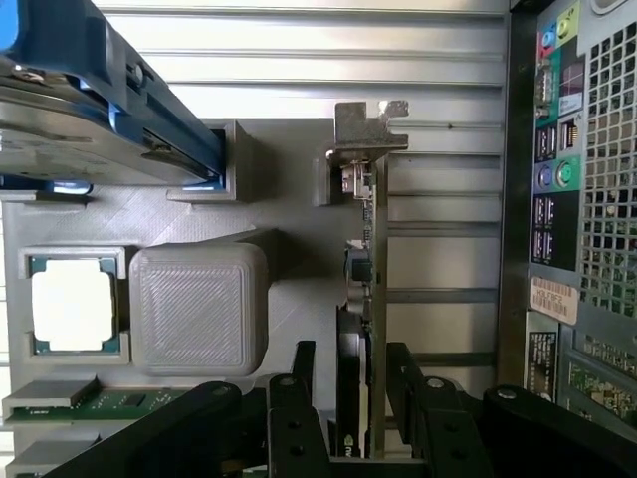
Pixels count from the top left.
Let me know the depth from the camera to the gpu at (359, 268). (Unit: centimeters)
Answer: 15.0 centimeters.
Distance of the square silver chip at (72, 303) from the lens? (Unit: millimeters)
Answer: 208 millimeters.
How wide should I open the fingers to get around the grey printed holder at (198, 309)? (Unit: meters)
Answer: 0.029 meters.
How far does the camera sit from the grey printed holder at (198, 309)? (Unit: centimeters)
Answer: 8.3 centimeters.
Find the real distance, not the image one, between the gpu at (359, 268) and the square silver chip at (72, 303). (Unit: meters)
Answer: 0.160 meters.
